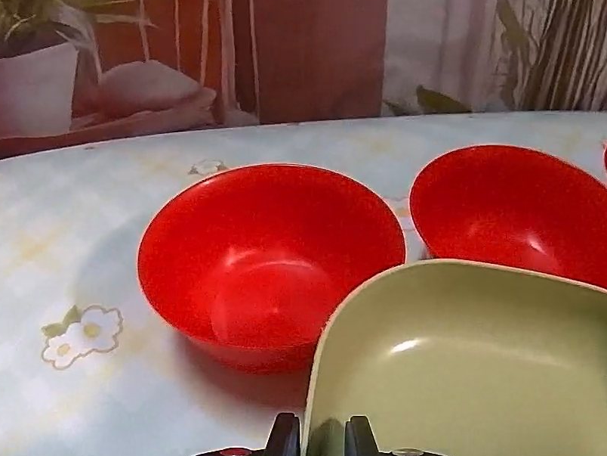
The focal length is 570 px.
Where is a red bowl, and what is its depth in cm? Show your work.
Position in the image: (247, 262)
Endpoints: (187, 337), (339, 173)
Size in the image = √((339 - 187)² + (337 - 173)²) = 224 px
Real size ≈ 10.5 cm
Depth = focal length × real size / size in the image = 570 × 10.5 / 224 = 26.7 cm
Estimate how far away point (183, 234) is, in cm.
26.3
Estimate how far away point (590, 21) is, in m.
0.42
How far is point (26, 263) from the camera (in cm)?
30.6
